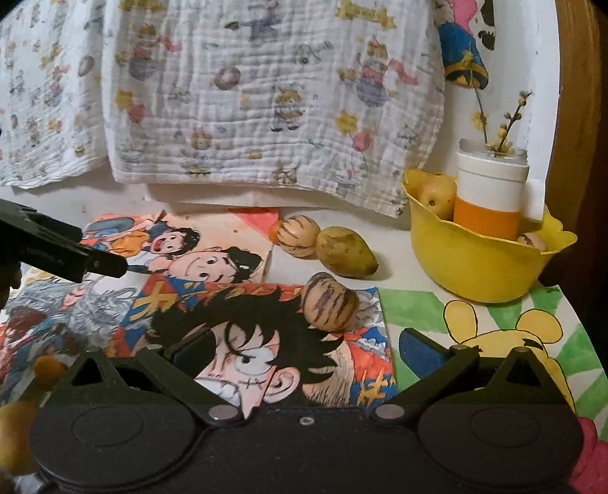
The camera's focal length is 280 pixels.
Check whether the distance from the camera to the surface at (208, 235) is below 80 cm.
Yes.
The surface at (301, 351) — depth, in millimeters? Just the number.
235
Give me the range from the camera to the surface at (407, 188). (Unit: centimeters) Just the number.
31.3
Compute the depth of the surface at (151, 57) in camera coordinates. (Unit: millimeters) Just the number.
263
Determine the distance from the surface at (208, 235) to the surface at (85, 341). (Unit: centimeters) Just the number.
23.6
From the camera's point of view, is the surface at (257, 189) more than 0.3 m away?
Yes.
